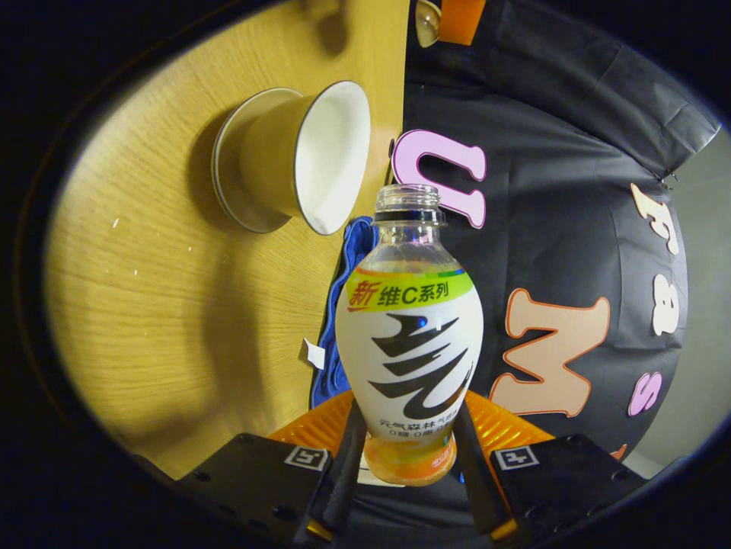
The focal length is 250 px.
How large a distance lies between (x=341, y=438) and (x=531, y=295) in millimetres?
715

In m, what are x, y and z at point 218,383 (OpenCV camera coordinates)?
(-0.141, 0.108, 0.175)

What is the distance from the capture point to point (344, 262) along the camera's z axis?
469 mm

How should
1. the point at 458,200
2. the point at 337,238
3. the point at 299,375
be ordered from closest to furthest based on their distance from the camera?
the point at 299,375 → the point at 337,238 → the point at 458,200

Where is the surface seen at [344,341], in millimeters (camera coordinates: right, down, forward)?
(-9, 30, 96)

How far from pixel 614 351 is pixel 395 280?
92.7 centimetres

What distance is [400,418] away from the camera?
0.299 ft

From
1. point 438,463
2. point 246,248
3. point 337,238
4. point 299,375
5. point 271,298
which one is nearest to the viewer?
point 438,463

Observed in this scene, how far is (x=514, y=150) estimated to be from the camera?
2.242 feet

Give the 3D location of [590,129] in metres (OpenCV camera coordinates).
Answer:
(0.973, -0.802, 0.562)

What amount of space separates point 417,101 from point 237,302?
3.453 ft

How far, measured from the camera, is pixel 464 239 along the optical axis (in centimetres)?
70.2

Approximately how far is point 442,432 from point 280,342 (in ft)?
0.820

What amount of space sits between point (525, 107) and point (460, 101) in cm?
29.6

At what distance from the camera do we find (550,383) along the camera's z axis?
1.667ft

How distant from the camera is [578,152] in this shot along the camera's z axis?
0.603m

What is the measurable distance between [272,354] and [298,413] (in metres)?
0.167

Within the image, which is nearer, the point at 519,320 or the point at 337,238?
the point at 337,238

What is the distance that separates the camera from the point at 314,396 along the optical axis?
0.408 meters

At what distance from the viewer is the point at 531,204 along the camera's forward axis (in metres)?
0.666

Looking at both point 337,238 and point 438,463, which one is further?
point 337,238

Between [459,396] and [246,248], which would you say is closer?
[459,396]

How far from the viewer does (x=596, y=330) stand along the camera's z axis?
0.479 m
